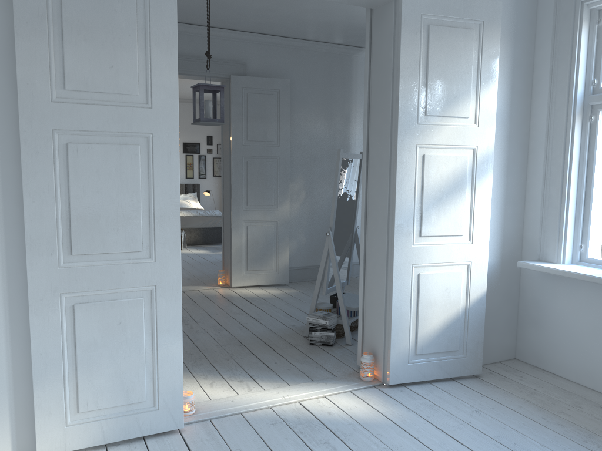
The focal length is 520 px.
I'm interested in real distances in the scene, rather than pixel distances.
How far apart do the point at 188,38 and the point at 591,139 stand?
13.1ft

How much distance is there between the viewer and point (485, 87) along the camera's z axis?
10.4 ft

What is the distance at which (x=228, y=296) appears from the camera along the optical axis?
5.51 m

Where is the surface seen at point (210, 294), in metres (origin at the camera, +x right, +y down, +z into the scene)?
(-0.97, 0.64, 5.60)

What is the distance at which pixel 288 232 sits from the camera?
601 cm

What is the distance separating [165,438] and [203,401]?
0.41 metres

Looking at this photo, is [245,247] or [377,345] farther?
[245,247]

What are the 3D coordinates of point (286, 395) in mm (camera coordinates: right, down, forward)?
(-88, 942, 3058)

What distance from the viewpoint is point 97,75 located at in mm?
2281

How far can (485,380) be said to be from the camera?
132 inches

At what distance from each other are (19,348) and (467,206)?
2550 millimetres

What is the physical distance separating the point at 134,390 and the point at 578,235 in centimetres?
279

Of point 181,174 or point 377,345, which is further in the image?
point 181,174

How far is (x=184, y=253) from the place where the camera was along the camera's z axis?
27.3ft

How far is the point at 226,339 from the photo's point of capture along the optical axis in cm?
410

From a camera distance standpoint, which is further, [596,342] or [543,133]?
[543,133]

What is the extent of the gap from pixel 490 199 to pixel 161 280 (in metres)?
2.05

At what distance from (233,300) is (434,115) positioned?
3.05 meters

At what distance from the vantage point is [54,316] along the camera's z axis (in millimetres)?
2315

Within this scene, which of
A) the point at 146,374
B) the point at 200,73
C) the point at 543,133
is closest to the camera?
the point at 146,374

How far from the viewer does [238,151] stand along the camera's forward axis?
226 inches

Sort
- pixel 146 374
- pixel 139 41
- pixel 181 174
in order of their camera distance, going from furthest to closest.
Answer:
pixel 181 174 > pixel 146 374 > pixel 139 41

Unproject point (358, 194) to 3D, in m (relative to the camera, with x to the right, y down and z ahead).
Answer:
(0.48, -0.34, 4.36)
